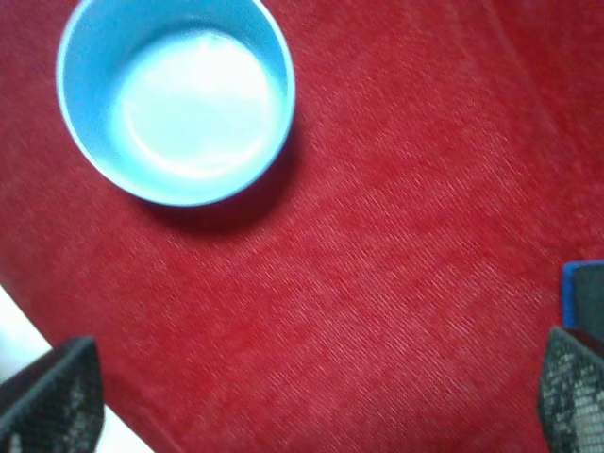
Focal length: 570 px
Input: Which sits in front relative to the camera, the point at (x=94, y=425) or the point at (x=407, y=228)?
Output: point at (x=94, y=425)
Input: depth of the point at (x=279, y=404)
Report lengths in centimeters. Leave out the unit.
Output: 35.2
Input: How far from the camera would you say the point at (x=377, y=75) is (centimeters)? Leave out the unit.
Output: 33.1
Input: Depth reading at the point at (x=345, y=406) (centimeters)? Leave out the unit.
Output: 35.3
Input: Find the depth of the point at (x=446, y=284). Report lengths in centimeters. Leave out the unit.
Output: 34.5
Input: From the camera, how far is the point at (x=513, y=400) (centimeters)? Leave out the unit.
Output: 35.4
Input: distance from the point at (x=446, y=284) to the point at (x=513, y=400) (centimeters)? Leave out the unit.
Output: 8.4
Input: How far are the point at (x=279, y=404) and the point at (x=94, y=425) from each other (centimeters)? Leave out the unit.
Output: 24.9
